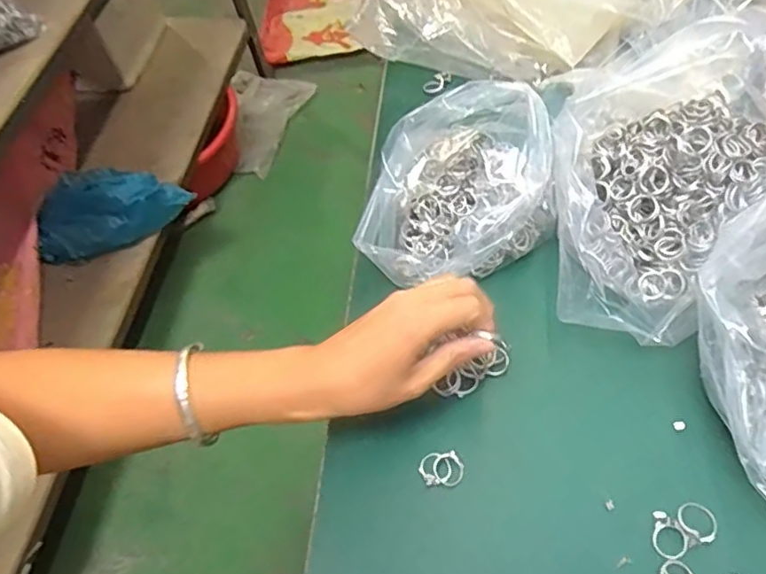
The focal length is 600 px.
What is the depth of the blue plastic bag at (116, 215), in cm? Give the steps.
Edge pixels: (37, 216), (194, 196)
Physical size ≈ 30.1 cm
Size in the image = √((194 − 37)² + (216 − 196)²) = 158 px
Distance = focal length × physical size / size in the image = 600 × 30.1 / 158 = 114.3 cm
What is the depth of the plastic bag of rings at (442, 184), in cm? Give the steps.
Edge pixels: (473, 81), (473, 277)
Physical size ≈ 14.7 cm
Size in the image = 277 − 81 = 196 px
Distance = focal length × physical size / size in the image = 600 × 14.7 / 196 = 45.0 cm
